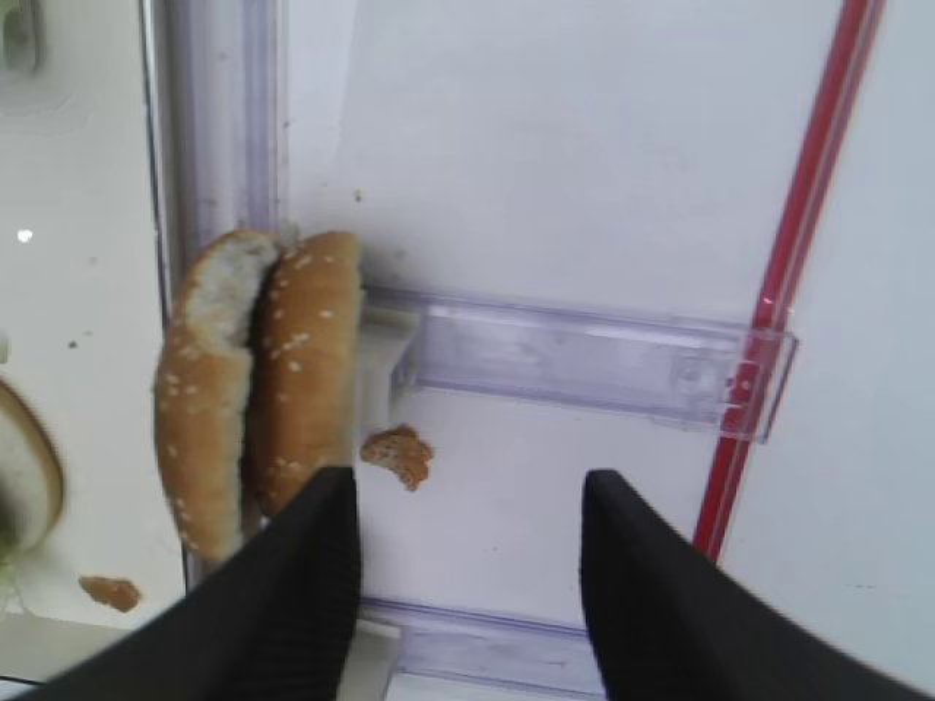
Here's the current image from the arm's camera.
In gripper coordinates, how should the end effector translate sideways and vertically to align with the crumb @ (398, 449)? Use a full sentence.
The in-plane displacement from the gripper axis to the crumb @ (398, 449) amounts to 0.025 meters to the left and 0.060 meters down.
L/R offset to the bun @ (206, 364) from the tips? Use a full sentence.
The side-to-side move that centers the gripper on the bun @ (206, 364) is 0.055 meters to the left.
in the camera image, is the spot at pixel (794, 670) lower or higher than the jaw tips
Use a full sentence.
In the camera image, the spot at pixel (794, 670) appears lower than the jaw tips.
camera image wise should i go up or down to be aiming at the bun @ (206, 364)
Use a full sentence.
Seen from the hand camera, aiming at the bun @ (206, 364) calls for a shift up.
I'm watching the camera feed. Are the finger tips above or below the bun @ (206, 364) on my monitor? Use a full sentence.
In the picture, the finger tips are below the bun @ (206, 364).
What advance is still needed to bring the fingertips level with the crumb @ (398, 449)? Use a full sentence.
The along-axis distance from the fingertips to the crumb @ (398, 449) works out to 0.122 meters.
